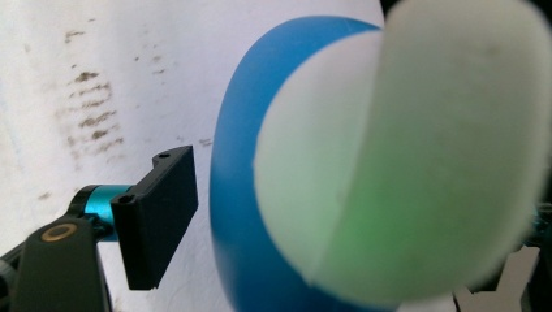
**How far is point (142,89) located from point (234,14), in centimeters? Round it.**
Around 9 cm

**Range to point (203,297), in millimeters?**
Around 215 mm

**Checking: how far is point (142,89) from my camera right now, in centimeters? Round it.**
Around 22 cm

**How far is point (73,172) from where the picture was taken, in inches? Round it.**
Around 8 in

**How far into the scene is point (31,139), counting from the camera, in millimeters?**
Around 211 mm

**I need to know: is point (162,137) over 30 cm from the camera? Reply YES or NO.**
NO

